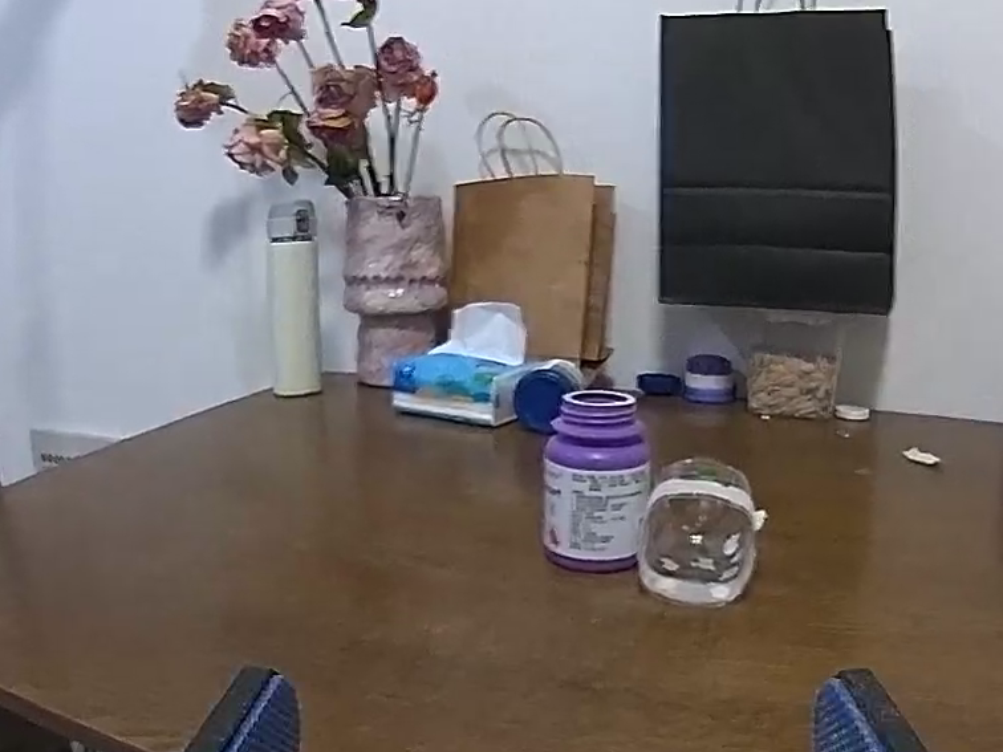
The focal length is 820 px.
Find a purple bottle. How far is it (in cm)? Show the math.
Position in the image: (596, 484)
Edge pixels: (594, 572), (598, 389)
Size in the image = √((598 - 594)² + (572 - 389)²) = 183 px
Physical size ≈ 10.8 cm
Distance = focal length × physical size / size in the image = 820 × 10.8 / 183 = 48.4 cm
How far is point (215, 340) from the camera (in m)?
1.200
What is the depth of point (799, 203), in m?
0.782
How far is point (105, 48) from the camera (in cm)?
112.5
